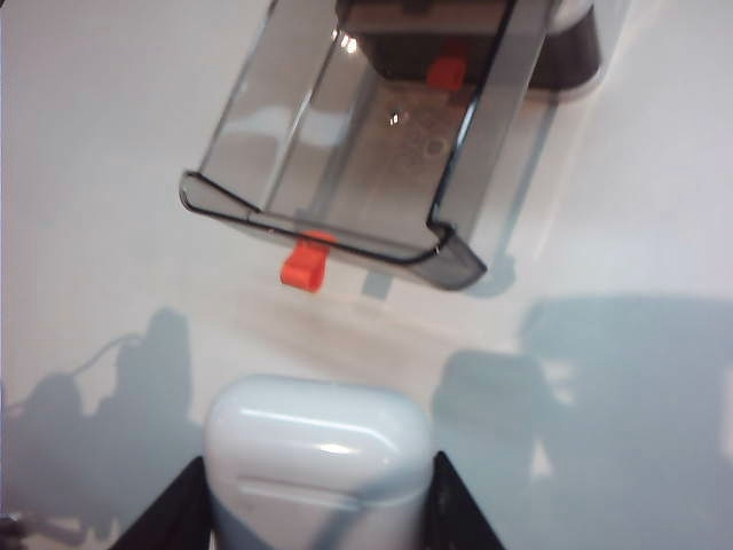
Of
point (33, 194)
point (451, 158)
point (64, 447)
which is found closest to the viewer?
point (451, 158)

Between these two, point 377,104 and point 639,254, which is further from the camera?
point 377,104

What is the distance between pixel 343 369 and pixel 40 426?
0.245 metres

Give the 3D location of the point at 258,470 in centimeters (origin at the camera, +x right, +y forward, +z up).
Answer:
(-1.9, 8.8, -3.3)

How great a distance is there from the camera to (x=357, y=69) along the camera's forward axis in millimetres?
335

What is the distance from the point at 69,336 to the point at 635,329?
37.1 centimetres

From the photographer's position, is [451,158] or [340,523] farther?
[451,158]

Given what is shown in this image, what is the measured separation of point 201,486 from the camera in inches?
3.44

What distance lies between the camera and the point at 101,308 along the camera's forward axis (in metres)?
0.376

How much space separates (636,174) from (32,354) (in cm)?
42.4

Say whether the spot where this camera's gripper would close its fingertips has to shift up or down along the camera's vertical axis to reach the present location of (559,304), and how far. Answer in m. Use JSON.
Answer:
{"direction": "up", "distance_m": 0.024}

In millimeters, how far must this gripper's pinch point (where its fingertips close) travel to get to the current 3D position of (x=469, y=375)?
149

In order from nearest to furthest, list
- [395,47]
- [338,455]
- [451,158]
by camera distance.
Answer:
[338,455] → [451,158] → [395,47]

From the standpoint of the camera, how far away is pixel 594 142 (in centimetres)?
24.4

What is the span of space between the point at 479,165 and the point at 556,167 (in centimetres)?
8.8

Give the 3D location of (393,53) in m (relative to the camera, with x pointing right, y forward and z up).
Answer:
(0.011, 0.278, 0.117)

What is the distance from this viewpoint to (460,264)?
0.173 m

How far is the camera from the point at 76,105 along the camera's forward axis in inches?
19.52

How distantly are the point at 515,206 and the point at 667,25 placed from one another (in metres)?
0.111

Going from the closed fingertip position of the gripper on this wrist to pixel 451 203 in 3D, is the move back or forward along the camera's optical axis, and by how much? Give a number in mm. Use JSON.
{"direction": "forward", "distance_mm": 70}

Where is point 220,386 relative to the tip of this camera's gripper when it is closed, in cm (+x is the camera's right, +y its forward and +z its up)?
(-7.9, 20.5, -2.8)

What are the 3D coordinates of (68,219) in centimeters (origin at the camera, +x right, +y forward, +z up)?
(-25.4, 43.6, 4.5)

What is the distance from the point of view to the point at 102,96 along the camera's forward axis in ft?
1.568

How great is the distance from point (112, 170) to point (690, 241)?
16.21 inches

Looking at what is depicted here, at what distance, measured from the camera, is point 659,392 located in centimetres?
19.8

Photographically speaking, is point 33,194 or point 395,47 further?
point 33,194

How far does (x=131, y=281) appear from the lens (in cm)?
37.1
